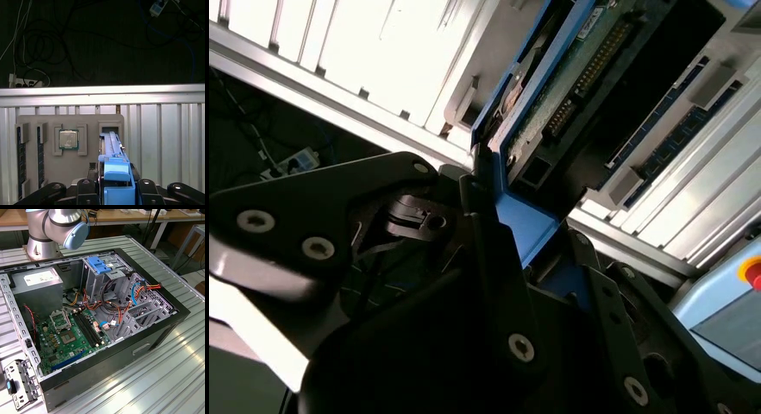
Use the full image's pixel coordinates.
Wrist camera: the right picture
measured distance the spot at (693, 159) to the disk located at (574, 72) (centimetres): 28.3
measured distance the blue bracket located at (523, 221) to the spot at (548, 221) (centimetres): 0.9
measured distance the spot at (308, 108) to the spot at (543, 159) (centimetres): 27.2
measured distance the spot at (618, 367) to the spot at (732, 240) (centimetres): 40.2
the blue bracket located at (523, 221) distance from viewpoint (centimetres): 12.4
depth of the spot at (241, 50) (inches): 11.2
